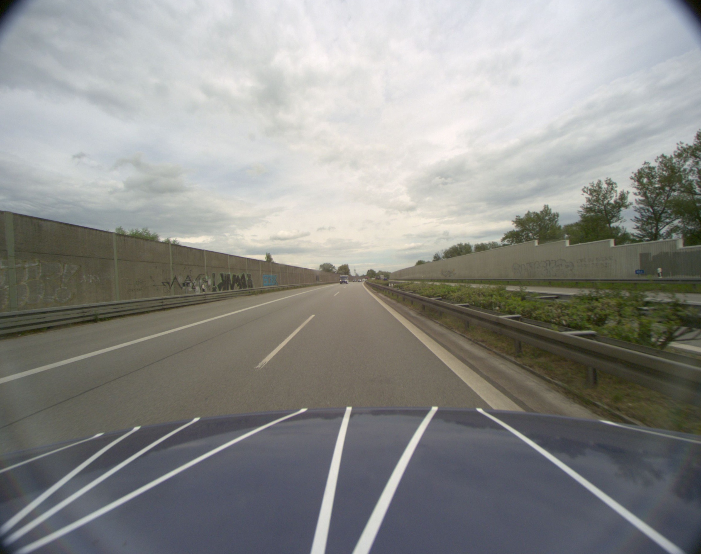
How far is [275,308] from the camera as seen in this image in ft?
48.3

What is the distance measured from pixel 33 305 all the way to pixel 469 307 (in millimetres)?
15545

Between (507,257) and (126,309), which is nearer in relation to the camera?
(126,309)

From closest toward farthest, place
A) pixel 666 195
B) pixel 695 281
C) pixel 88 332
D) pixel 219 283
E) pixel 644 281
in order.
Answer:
pixel 88 332, pixel 695 281, pixel 644 281, pixel 219 283, pixel 666 195

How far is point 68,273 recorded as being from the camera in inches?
428

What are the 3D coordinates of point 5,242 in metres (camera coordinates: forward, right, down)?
(8.93, -12.23, -1.22)

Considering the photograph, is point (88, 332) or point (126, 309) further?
point (126, 309)

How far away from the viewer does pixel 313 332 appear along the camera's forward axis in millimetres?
7824

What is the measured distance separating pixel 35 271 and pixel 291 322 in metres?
10.1

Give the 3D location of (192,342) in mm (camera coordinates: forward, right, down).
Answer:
(6935, -4360, 1817)

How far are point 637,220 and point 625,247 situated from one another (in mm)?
34139

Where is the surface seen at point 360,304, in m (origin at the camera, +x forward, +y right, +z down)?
(15.62, 0.61, 1.70)

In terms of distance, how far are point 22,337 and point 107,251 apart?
237 inches

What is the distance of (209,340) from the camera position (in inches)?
281

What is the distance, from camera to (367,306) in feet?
46.6

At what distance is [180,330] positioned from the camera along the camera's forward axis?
8704 millimetres

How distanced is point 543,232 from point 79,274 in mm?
74276

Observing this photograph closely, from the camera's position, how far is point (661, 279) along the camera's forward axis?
45.9 feet

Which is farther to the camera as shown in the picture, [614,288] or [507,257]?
[507,257]

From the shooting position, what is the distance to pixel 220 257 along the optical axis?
23.5 metres

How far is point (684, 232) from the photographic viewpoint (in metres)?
32.8

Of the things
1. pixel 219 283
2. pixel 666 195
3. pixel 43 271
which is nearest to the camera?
pixel 43 271

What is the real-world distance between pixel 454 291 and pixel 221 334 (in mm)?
8055
